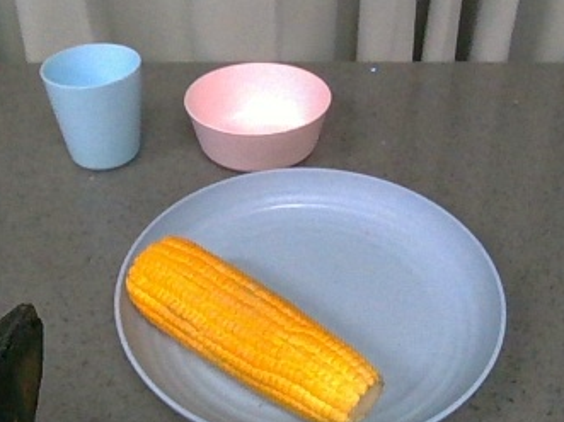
The cup at pixel column 96, row 99 is at a depth of 513 millimeters.
The side-to-side move that centers the gripper on the corn at pixel column 193, row 295 is 48 millimeters left.
